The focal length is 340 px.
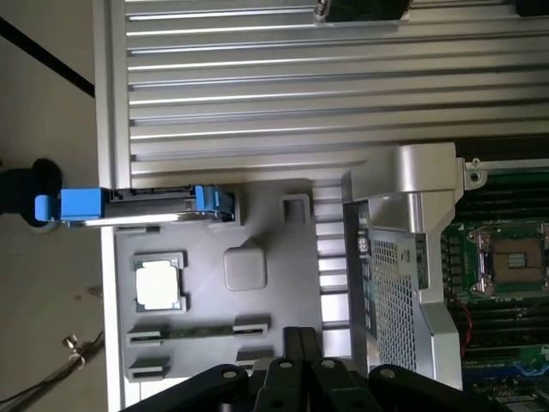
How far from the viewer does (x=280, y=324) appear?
0.368m

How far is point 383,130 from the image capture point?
382mm

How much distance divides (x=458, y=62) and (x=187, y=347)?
443 mm

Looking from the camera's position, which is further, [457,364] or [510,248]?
[510,248]

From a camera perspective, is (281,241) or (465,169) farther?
(281,241)

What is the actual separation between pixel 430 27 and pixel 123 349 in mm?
500

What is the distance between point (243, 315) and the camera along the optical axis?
1.210ft

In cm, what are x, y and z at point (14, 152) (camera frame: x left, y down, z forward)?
(94.9, -21.1, 122.0)

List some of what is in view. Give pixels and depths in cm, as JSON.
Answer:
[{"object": "small silver chip", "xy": [160, 288], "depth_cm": 35.4}, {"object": "disk", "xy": [151, 206], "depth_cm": 22.2}, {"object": "grey tray", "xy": [268, 220], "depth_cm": 37.3}, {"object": "ribbed bench", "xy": [301, 103], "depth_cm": 38.2}]

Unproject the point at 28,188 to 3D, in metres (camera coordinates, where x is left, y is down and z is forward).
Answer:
(0.814, -0.072, 1.109)

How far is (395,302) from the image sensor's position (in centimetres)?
26.3

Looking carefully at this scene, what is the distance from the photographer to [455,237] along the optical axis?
353 mm

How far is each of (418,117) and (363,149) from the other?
0.243 feet

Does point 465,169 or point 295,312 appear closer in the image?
point 465,169

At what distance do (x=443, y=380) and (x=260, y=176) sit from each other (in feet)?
0.837

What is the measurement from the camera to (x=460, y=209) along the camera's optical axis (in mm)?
357

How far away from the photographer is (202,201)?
214 mm

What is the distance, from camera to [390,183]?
22.1 cm
